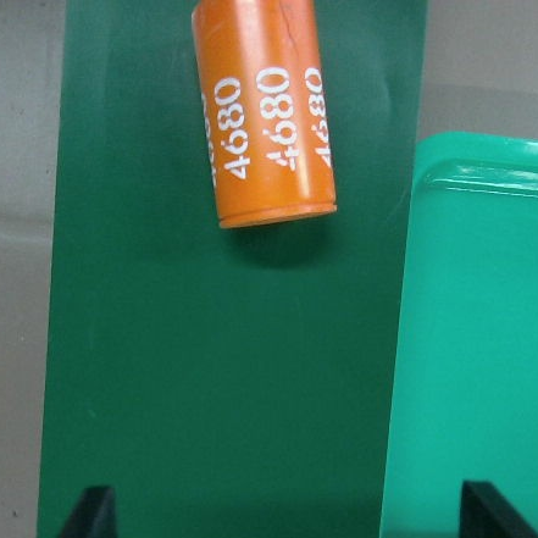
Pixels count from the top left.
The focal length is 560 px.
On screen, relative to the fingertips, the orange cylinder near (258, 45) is higher.
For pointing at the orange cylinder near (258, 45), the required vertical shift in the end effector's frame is up.
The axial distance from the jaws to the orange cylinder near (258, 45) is 4.8 cm.
